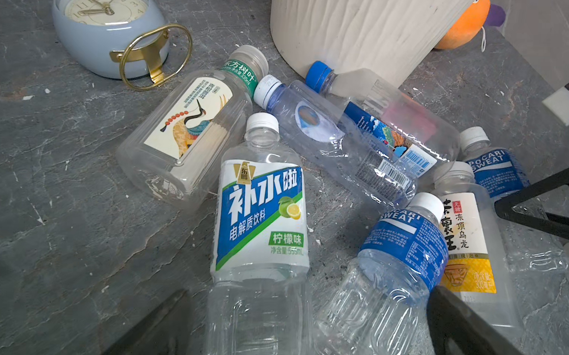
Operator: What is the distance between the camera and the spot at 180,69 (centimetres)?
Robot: ~28.3 centimetres
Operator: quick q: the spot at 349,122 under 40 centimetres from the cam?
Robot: yes
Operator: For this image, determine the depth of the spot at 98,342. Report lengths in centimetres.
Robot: ~18.4 centimetres
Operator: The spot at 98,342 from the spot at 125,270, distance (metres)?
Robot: ~0.041 metres
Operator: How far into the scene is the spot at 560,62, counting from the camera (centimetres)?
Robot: ~48.2 centimetres
